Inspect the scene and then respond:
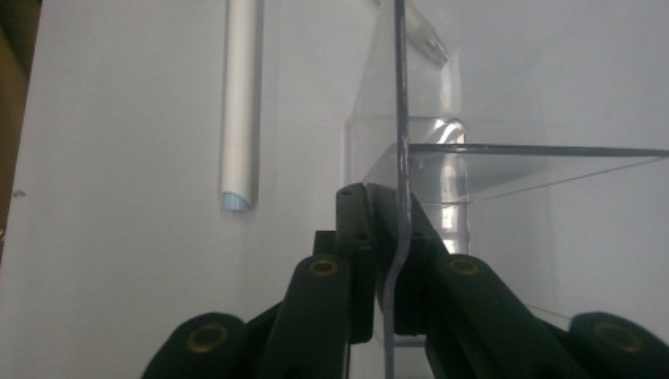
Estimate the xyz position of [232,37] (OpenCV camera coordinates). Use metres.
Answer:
(-0.048, -0.072, 0.162)

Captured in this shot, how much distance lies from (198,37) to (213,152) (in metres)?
0.06

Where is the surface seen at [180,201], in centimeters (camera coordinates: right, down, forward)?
(-7.1, 0.6, 15.9)

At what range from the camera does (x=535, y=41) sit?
0.18 m

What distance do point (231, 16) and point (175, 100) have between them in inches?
1.90

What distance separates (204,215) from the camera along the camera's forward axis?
15.9 cm

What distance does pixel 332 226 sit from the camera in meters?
0.16

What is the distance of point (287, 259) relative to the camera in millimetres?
159

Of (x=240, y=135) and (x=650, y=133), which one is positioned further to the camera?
(x=650, y=133)

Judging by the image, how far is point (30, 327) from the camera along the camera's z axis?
149 millimetres

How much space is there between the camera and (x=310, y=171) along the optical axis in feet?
0.54

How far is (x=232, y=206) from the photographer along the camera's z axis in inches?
5.93

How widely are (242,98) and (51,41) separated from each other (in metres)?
0.10

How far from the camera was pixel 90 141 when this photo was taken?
0.16 metres

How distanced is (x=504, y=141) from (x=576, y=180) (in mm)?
42
